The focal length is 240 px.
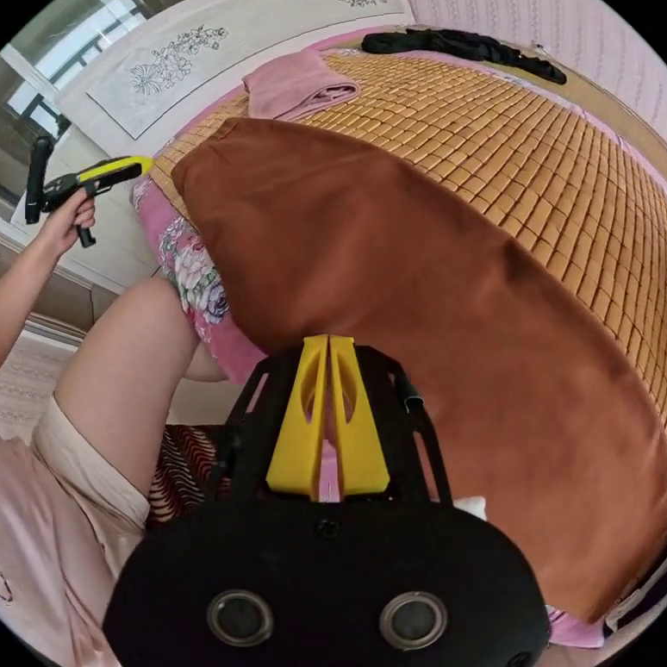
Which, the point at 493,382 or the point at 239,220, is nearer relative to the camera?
the point at 493,382

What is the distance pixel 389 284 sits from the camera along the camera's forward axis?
212 mm

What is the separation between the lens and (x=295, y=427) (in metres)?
0.07

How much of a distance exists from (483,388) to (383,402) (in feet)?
0.49

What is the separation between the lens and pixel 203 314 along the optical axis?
0.952ft

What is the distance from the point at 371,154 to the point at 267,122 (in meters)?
0.23

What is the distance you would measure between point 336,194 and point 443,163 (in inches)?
6.37

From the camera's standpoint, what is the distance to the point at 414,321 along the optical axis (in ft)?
0.67

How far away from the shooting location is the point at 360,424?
0.243 feet

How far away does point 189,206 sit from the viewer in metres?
0.29

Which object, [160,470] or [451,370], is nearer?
[451,370]

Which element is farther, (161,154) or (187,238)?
(161,154)

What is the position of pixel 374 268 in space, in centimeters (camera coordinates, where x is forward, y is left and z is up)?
(21.6, -3.8, 6.0)

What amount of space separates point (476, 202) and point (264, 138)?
330 millimetres

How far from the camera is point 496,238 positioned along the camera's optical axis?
20.0 centimetres

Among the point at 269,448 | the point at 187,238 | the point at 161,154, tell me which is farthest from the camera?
the point at 161,154

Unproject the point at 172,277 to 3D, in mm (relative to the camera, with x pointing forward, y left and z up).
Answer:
(342, 267, 93)

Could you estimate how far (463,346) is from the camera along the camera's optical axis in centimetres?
19.1

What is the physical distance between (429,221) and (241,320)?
217 mm

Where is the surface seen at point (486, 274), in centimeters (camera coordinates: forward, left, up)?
(19.7, -14.4, 5.6)

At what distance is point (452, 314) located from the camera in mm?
196

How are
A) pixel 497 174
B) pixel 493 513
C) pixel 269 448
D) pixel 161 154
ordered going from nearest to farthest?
pixel 269 448 < pixel 493 513 < pixel 497 174 < pixel 161 154

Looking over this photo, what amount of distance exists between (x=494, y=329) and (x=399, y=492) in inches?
7.37
